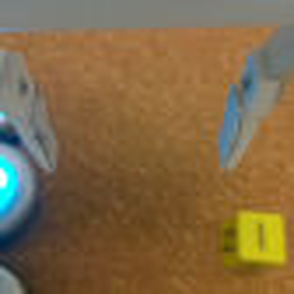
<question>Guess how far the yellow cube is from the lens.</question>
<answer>26.1 cm.</answer>
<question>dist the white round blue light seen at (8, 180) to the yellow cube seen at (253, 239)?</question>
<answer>17.1 cm.</answer>
